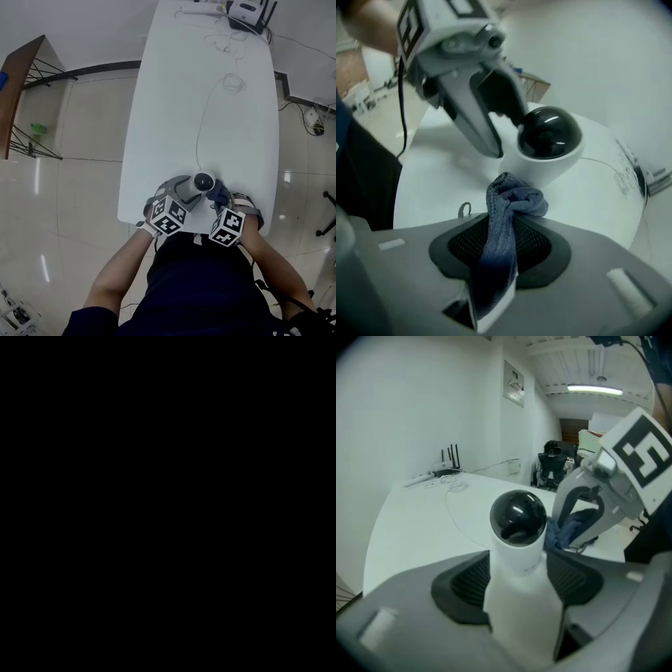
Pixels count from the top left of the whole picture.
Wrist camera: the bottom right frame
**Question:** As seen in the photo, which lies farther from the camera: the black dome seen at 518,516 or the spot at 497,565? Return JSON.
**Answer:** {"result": "spot at 497,565"}

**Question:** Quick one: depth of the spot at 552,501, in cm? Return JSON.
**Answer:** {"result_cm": 30.1}

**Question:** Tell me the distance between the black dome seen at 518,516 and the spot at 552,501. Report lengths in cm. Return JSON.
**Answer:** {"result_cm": 27.2}

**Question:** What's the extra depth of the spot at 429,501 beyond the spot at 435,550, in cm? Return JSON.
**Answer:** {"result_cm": 18.4}

